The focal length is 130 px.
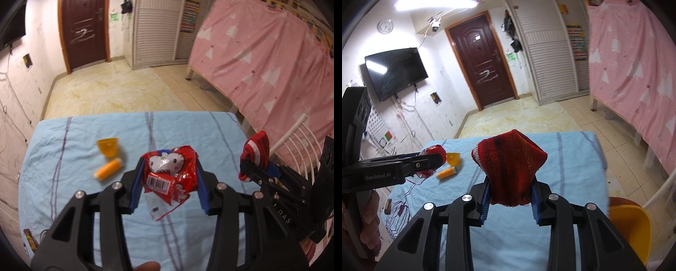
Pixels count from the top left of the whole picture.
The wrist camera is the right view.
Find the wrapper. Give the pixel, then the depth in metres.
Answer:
[435, 151], 0.148 metres

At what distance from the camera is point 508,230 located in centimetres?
15.1

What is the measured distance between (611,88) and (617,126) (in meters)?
0.487

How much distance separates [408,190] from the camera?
268 millimetres

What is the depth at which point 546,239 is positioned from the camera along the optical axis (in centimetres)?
12.6

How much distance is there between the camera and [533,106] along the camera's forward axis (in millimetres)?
2149

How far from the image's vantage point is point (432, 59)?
1.569 m

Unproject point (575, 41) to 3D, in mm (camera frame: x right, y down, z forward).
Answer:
(1078, -1660, 1400)

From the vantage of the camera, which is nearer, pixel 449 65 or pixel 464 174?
pixel 464 174

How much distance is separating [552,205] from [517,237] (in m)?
0.114

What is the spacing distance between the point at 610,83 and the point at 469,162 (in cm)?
152.5

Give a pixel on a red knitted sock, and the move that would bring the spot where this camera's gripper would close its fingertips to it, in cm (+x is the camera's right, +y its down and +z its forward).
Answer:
(511, 165), offset (0.0, -1.8, -3.0)

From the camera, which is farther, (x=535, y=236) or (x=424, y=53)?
(x=424, y=53)

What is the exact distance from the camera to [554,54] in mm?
1557

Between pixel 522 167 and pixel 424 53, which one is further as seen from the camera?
pixel 424 53

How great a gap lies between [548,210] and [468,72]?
2730 millimetres

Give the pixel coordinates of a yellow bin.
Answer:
[628, 227]

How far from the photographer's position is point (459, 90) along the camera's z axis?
239.6cm

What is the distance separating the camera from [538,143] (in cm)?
27.3

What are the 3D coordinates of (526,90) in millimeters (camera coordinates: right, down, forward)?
(355, -1078, 2534)
